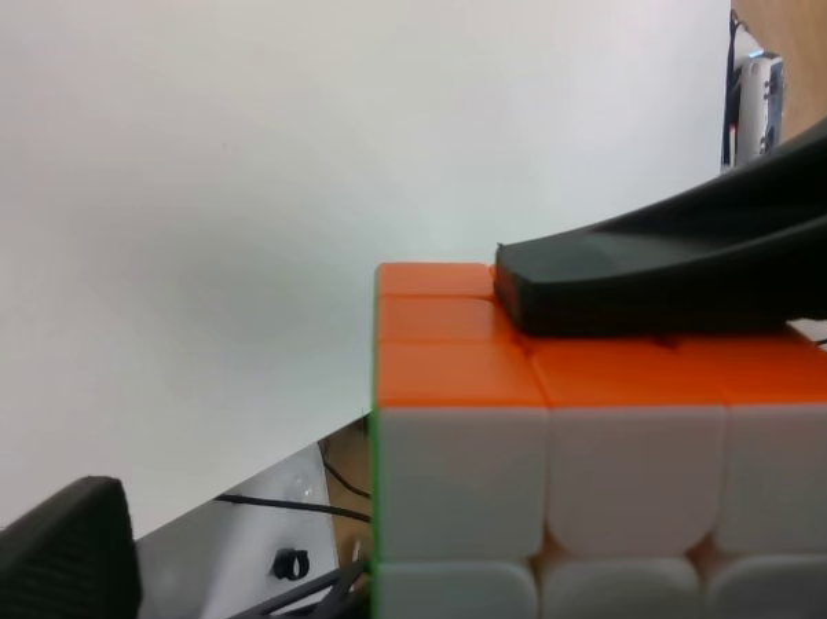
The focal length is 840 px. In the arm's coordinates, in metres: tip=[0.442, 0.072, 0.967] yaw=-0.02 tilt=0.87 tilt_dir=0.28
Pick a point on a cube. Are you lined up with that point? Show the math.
Cube: at (619, 523)
Where the gripper would land if lowered vertically: (470, 526)
Gap right in the image ~ -0.012 m (measured parallel to the ground, though from here the point appears right of the landing spot)
Gap up in the image ~ 0.013 m
Image right, in the arm's axes = (cos(yaw), sin(yaw)) = (cos(-0.02), sin(-0.02)) = (1.000, -0.020)
Image up, in the arm's axes = (-sin(yaw), cos(yaw)) = (0.020, 1.000)
Move = gap right * image right + gap up * image up = -0.012 * (1.000, -0.020) + 0.013 * (0.020, 1.000) = (-0.012, 0.013) m
Target = tip + move = (0.442, 0.072) + (-0.012, 0.013) = (0.430, 0.085) m
Distance to move = sqrt((-0.012)**2 + 0.013**2) = 0.018 m
Lined up (within 0.02 m)? 0.018 < 0.02, so yes
